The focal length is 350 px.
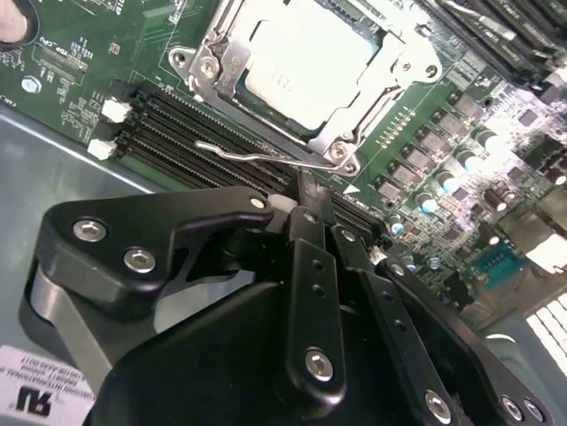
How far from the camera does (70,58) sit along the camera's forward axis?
154mm

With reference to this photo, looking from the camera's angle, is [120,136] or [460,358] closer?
[460,358]

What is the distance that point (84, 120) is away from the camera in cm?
16.9

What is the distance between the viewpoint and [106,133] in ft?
0.51

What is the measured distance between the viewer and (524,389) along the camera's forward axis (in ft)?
0.28

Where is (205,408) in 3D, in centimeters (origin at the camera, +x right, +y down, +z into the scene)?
(-1.2, 3.1, 5.5)

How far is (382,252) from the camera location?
19.0 centimetres

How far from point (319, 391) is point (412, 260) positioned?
0.556 feet

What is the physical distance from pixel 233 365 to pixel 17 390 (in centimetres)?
7.1

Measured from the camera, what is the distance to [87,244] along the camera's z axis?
0.221 ft

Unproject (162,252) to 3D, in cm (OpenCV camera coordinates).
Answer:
(-2.6, 0.9, 7.5)

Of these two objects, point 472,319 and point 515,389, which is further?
point 472,319

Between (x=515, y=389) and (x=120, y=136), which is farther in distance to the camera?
(x=120, y=136)

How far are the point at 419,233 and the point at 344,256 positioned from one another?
0.11 m

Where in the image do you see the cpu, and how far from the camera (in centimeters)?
(306,67), 14.7 centimeters

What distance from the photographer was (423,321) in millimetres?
101

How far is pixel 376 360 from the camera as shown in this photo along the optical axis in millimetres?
77

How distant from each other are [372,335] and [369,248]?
116 millimetres
